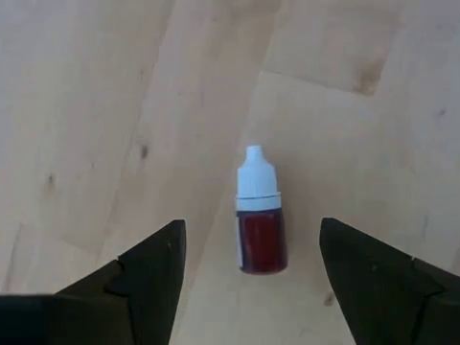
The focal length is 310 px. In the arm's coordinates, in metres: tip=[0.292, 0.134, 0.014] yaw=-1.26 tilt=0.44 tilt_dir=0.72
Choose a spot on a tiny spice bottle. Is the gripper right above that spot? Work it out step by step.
Tiny spice bottle: at (262, 242)
Where the gripper would land: (252, 228)
Offset right in the image ≈ 0.003 m
Offset up in the image ≈ -0.005 m
Image right, in the arm's axes = (cos(yaw), sin(yaw)) = (cos(-1.26), sin(-1.26)) = (0.306, -0.952)
Image up, in the arm's axes = (-sin(yaw), cos(yaw)) = (0.952, 0.306)
Move = offset right * image right + offset up * image up = 0.003 * (0.306, -0.952) + (-0.005) * (0.952, 0.306) = (-0.004, -0.004) m
New position = tip + move = (0.292, 0.134) + (-0.004, -0.004) = (0.288, 0.130) m
Distance to move = sqrt((-0.004)^2 + (-0.004)^2) = 0.006 m
Lined up (within 0.02 m)? 0.006 < 0.02, so yes
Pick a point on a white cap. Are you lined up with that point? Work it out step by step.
White cap: at (257, 197)
Where the gripper would land: (252, 228)
Offset right in the image ≈ 0.001 m
Offset up in the image ≈ 0.011 m
Image right, in the arm's axes = (cos(yaw), sin(yaw)) = (cos(-1.26), sin(-1.26)) = (0.306, -0.952)
Image up, in the arm's axes = (-sin(yaw), cos(yaw)) = (0.952, 0.306)
Move = offset right * image right + offset up * image up = 0.001 * (0.306, -0.952) + 0.011 * (0.952, 0.306) = (0.011, 0.002) m
New position = tip + move = (0.292, 0.134) + (0.011, 0.002) = (0.303, 0.136) m
Distance to move = sqrt(0.011^2 + 0.002^2) = 0.011 m
Lined up (within 0.02 m)? 0.011 < 0.02, so yes
